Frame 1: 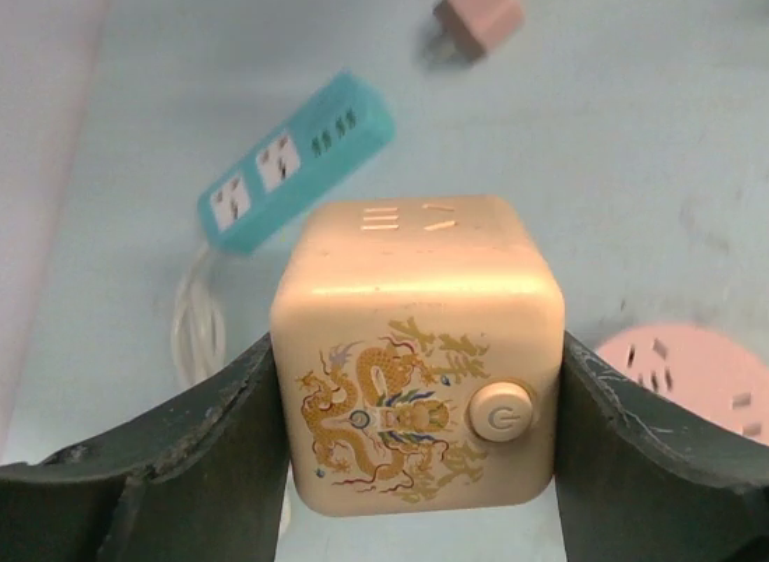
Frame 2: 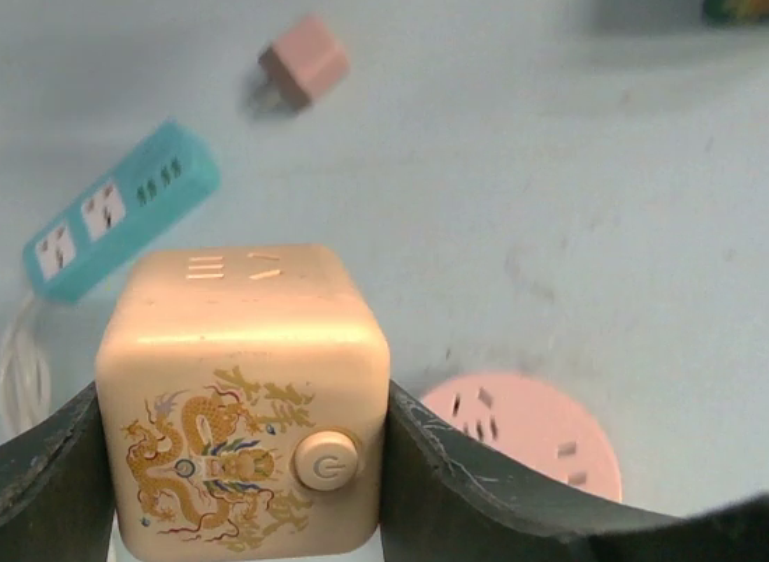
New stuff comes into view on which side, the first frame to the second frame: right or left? Right
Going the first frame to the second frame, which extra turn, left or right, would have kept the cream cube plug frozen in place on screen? Left
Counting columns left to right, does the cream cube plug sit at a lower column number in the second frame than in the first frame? Yes
